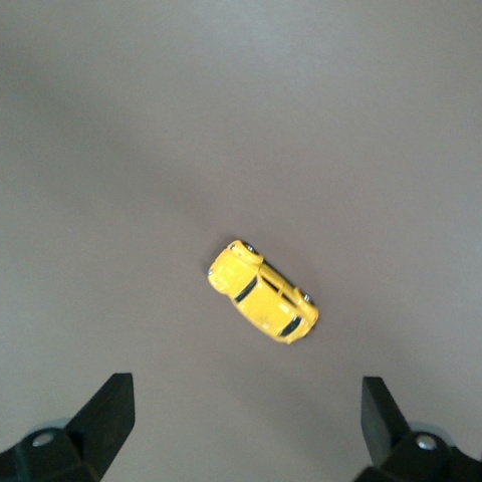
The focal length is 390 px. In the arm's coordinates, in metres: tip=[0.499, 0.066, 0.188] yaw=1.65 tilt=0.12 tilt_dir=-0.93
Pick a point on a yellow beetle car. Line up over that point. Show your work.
Yellow beetle car: at (275, 305)
Spot straight below the gripper: (284, 269)
Gap right in the image ≈ -0.006 m
Gap up in the image ≈ -0.023 m
Image right, in the arm's axes = (cos(yaw), sin(yaw)) = (cos(1.65), sin(1.65)) = (-0.079, 0.997)
Image up, in the arm's axes = (-sin(yaw), cos(yaw)) = (-0.997, -0.079)
Move = gap right · image right + gap up · image up = -0.006 · (-0.079, 0.997) + (-0.023) · (-0.997, -0.079) = (0.023, -0.004) m
Target = tip + move = (0.499, 0.066) + (0.023, -0.004) = (0.522, 0.062) m
Length of the move = √(0.023² + (-0.004)²) = 0.023 m
Lined up before moving (within 0.02 m)? 0.023 ≥ 0.02, so no
